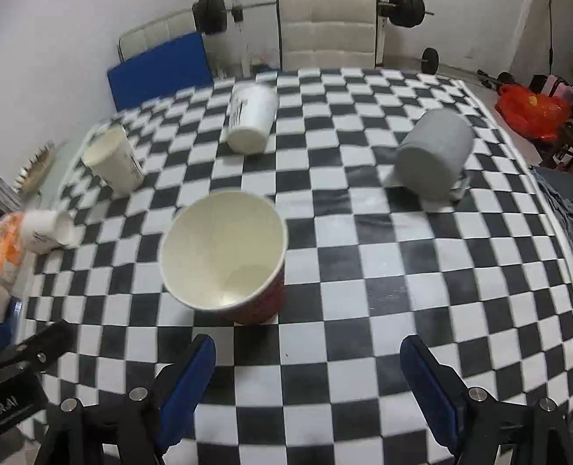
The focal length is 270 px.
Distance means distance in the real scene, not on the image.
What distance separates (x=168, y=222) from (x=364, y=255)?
239 millimetres

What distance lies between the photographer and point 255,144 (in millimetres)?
350

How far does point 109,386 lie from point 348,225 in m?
0.33

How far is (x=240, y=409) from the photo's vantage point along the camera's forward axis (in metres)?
0.21

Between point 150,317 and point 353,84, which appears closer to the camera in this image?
point 150,317

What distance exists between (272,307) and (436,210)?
230mm

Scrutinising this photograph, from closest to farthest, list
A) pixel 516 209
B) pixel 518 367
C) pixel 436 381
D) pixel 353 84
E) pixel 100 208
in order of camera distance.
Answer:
1. pixel 436 381
2. pixel 518 367
3. pixel 516 209
4. pixel 100 208
5. pixel 353 84

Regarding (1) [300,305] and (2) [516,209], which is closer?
(1) [300,305]

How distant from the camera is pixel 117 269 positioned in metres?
0.30

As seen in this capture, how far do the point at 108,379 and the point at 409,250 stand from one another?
14.57 inches

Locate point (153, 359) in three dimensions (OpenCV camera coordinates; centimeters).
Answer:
(-14.2, 12.7, 23.5)

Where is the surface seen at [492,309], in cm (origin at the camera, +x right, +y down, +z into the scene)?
(22.4, 7.8, 22.3)

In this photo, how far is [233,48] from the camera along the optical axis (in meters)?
1.81

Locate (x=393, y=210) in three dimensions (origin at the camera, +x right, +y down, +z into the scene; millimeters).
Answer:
(123, -28, 299)

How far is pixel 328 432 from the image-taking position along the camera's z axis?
18.7 cm

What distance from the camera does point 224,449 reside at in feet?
0.60

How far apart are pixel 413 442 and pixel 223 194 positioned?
0.878 feet

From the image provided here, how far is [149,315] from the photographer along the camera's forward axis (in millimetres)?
261

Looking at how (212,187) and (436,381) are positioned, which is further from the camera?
(212,187)

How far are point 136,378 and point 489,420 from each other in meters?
0.30

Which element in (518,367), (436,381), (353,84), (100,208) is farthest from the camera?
(353,84)

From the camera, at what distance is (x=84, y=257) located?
1.029 ft

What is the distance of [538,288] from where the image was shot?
22.4cm
